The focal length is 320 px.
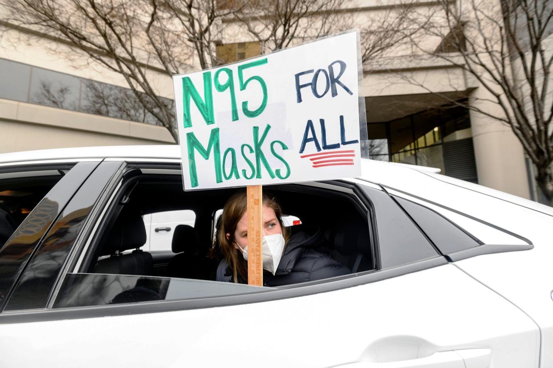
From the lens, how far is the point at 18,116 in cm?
794

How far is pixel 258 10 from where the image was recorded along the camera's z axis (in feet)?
19.2

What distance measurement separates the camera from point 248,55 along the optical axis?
24.9 ft

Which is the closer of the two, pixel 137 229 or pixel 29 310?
pixel 29 310

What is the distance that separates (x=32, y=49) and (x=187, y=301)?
396 inches

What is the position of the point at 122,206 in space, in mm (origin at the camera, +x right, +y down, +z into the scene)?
(-753, 110, 1550)

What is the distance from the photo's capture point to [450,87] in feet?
30.9

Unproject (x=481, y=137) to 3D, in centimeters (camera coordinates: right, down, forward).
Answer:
(593, -133, 916)

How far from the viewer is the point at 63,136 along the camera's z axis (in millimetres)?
8758

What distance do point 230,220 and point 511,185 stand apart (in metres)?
9.66

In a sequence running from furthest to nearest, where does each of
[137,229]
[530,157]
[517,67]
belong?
1. [517,67]
2. [530,157]
3. [137,229]

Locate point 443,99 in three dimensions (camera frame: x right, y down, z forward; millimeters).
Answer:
(5052, -2573, 9594)

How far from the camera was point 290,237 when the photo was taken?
5.39ft

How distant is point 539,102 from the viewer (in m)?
4.37

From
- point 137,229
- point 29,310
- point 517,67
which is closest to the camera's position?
point 29,310

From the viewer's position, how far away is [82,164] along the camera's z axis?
1.23 metres

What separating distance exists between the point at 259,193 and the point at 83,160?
710mm

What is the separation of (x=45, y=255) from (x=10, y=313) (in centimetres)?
18

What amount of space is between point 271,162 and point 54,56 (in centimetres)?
979

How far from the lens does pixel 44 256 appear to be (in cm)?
101

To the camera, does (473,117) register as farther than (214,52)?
Yes

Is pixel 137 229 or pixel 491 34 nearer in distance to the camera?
pixel 137 229

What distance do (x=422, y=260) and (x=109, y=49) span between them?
655 cm
